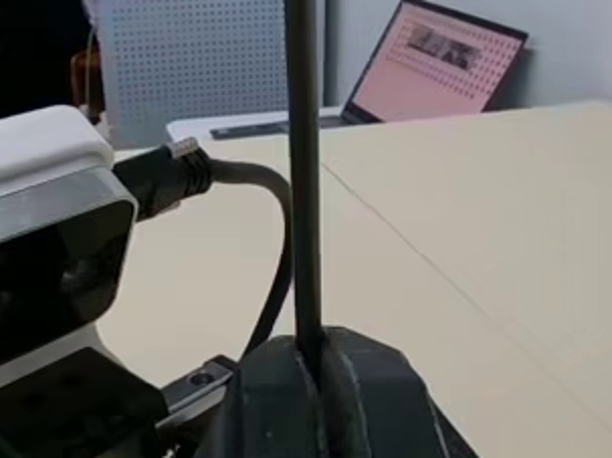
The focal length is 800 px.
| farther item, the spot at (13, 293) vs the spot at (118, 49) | spot at (118, 49) |
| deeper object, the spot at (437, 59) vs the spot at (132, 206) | spot at (437, 59) |
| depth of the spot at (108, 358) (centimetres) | 17.3 |
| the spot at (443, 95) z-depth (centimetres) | 104.3 |
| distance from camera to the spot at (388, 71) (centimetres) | 114.8 |
